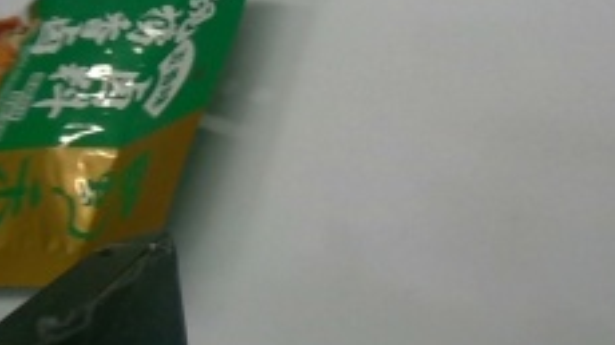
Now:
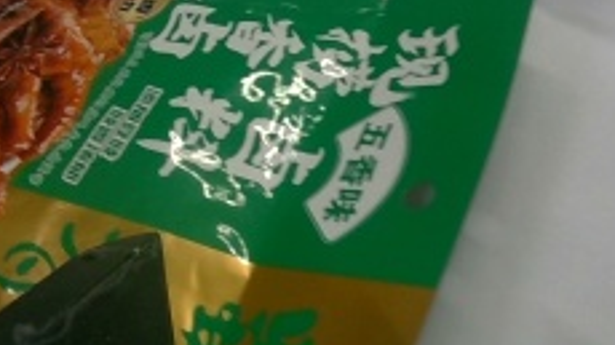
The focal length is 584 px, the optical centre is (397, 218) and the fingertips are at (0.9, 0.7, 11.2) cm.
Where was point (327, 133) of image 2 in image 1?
[152, 67]
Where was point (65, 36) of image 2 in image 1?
out of view
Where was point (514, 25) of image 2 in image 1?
out of view
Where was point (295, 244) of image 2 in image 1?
[138, 127]
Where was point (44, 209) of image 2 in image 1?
out of view
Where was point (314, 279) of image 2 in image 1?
[148, 138]
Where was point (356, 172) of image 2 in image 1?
[168, 79]
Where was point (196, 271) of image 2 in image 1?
[81, 161]
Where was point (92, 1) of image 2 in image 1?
out of view
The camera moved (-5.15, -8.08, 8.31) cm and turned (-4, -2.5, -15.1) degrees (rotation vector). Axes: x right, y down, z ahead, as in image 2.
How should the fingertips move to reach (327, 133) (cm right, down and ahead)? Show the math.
In image 1: (152, 67)
Lens distortion: small
Without the rotation = (152, 67) rotated by (4, 2.5, 15.1) degrees = (229, -31)
Parallax in y = -31 - 133 = -164 px
Pixels from centre = -31 - 218 = -249 px
Depth = (focal length × move down - pixels from centre × move ahead) / parallax = (584 × (-8.08) - (-249) × 8.31) / (-164) = (-4718.72 - (-2069.19)) / (-164) = -2649.53 / (-164) = 16.2 cm
Right of the camera = (x - centre x) × depth / focal length = (327 - 397) × 16.2 / 584 = -1.9 cm
Down from the camera = (y - centre y) × depth / focal length = (133 - 218) × 16.2 / 584 = -2.4 cm
Offset = (right, down, depth) - fingertips = (-1.9, -2.4, 16.2) - (0.9, 0.7, 11.2) = (-2.8, -3.1, 5.0) cm
Is that point where the fingertips would close? no
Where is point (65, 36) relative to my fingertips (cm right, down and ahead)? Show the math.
In image 1: out of view, so can't triangulate
Depth ≈ 19.7 cm
Right of the camera = (x - centre x) × depth / focal length = (65 - 397) × 19.7 / 584 = -11.2 cm
Down from the camera = (y - centre y) × depth / focal length = (36 - 218) × 19.7 / 584 = -6.1 cm
Offset = (right, down, depth) - fingertips = (-11.2, -6.1, 19.7) - (0.9, 0.7, 11.2) = (-12.1, -6.8, 8.5) cm
Is that point where the fingertips would close? no
